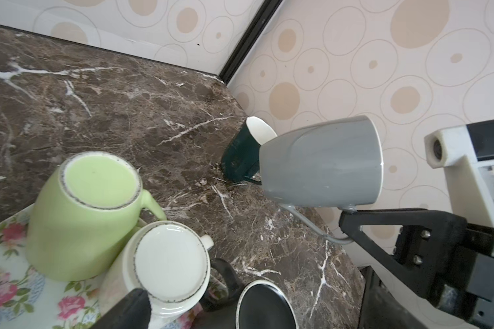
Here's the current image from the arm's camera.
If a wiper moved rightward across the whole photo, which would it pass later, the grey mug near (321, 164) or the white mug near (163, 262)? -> the grey mug
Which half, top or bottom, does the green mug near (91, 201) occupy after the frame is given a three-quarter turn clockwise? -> bottom
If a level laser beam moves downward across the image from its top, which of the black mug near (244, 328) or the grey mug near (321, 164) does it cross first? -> the grey mug
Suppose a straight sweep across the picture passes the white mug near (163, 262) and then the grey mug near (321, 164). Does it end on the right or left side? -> right
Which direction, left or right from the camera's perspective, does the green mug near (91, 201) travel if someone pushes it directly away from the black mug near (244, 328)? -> left
